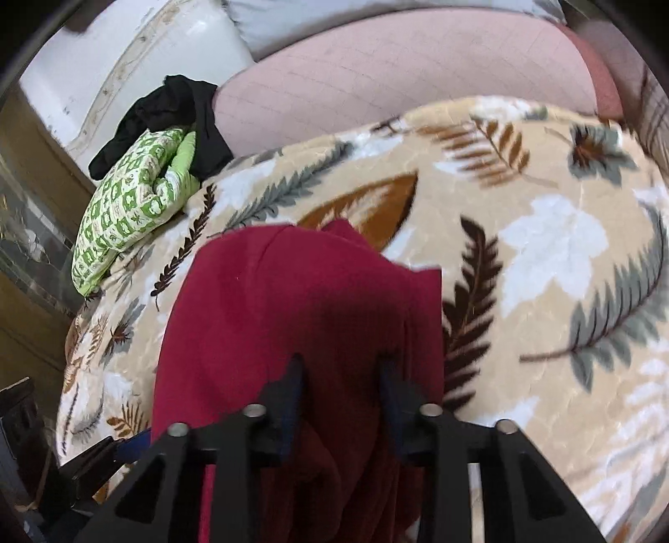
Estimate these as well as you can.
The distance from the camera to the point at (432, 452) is 6 centimetres.
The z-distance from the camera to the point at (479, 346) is 14 centimetres.
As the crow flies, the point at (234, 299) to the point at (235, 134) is 34 centimetres.
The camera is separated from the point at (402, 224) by 21 centimetres.
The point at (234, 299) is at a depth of 16 centimetres.
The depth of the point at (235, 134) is 34 centimetres.
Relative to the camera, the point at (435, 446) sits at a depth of 6 centimetres.
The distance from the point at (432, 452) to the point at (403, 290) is 8 centimetres.
